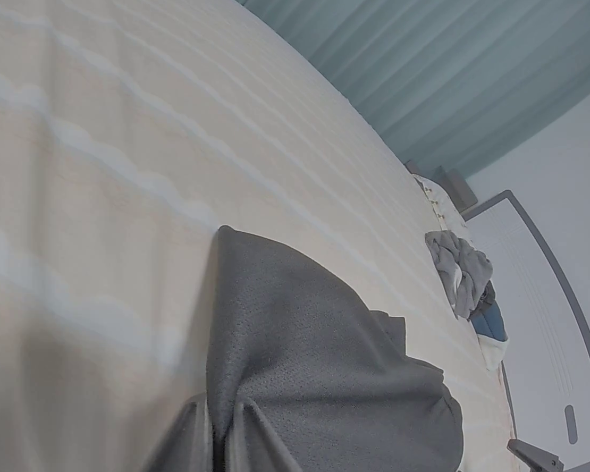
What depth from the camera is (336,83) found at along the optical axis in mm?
1406

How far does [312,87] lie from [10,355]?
75.5 cm

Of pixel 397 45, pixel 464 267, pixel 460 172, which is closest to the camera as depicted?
pixel 464 267

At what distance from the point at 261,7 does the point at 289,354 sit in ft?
4.979

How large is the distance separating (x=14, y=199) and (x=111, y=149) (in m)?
0.059

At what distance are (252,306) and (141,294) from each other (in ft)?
0.157

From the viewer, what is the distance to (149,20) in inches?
9.20

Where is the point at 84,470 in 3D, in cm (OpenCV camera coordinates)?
(-5.6, 6.9, 4.7)

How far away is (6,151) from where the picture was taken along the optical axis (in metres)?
0.070

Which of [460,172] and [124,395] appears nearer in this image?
[124,395]

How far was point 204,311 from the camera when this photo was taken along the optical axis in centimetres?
11.6

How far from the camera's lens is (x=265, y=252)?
5.65 inches

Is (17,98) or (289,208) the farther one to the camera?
(289,208)

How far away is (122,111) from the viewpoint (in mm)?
134

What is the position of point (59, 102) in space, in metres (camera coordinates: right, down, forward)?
(-0.115, -0.074, 0.101)

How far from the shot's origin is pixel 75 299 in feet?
0.236

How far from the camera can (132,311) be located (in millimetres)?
88

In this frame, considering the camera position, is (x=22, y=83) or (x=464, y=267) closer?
(x=22, y=83)

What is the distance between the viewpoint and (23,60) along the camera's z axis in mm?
91

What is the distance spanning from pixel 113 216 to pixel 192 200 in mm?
49

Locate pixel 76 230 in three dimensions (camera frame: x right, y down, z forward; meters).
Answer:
(-0.083, -0.004, 0.085)

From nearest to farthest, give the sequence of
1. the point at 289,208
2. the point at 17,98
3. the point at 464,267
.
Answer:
1. the point at 17,98
2. the point at 289,208
3. the point at 464,267

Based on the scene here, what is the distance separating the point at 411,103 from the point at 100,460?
178.2cm
